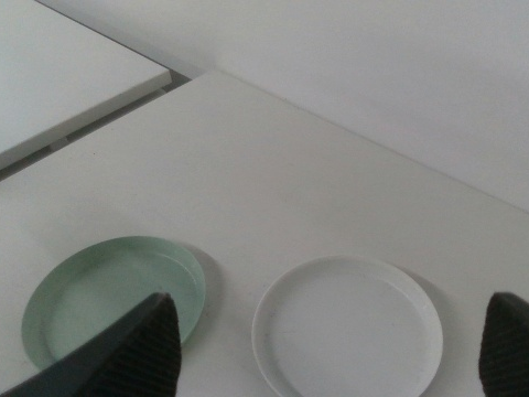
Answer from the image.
fingertips to the white bowl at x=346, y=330 along approach axis: 34.1 centimetres
sideways offset of the white bowl from fingertips: right by 3.5 centimetres
